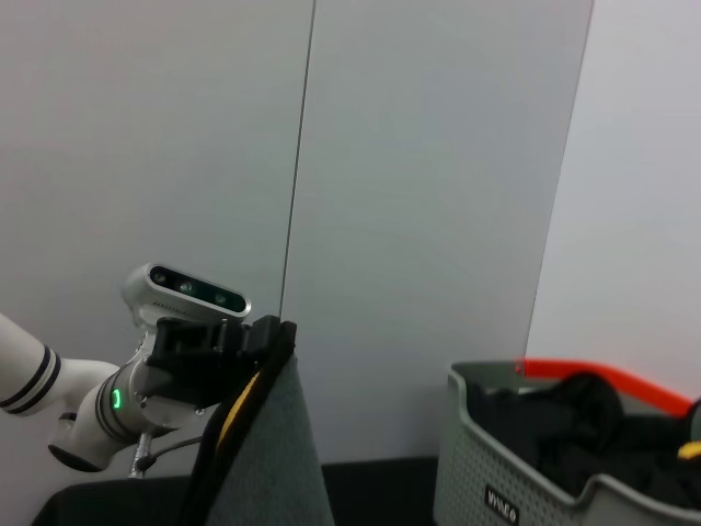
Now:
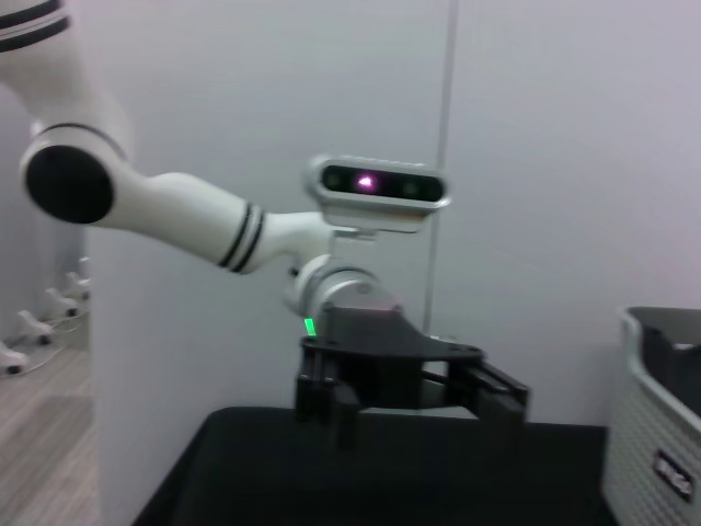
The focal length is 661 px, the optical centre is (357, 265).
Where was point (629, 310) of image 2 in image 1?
[454, 367]
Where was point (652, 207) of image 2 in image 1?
[455, 271]
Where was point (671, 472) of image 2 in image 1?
[499, 503]
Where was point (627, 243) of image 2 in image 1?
[437, 301]
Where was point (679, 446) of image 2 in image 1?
[505, 483]
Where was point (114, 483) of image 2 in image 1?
out of view
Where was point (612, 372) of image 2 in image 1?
[427, 408]
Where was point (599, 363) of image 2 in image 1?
[417, 402]
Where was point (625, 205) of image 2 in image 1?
[436, 269]
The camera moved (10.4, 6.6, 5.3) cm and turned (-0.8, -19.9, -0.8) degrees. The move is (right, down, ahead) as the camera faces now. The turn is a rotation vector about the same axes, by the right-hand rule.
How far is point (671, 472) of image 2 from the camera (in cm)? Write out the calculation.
Same point in image 1: (499, 503)
Lens distortion: small
Without the rotation = (499, 503) rotated by (0.8, 19.9, 0.8) degrees = (765, 532)
Disparity in x = 765 - 671 = 94 px
Pixels from centre = 765 - 357 = 408 px
Depth = (focal length * move right - pixels from centre * move ahead) / disparity = (661 * 10.4 - 408 * 5.3) / 94 = (6874.4 - 2162.4) / 94 = 4712 / 94 = 50.1 cm
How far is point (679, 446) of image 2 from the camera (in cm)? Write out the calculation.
Same point in image 1: (505, 483)
Lens distortion: small
Without the rotation = (505, 483) rotated by (0.8, 19.9, 0.8) degrees = (773, 510)
Disparity in x = 773 - 679 = 94 px
Pixels from centre = 773 - 357 = 416 px
Depth = (focal length * move right - pixels from centre * move ahead) / disparity = (661 * 10.4 - 416 * 5.3) / 94 = (6874.4 - 2204.8) / 94 = 4669.6 / 94 = 49.7 cm
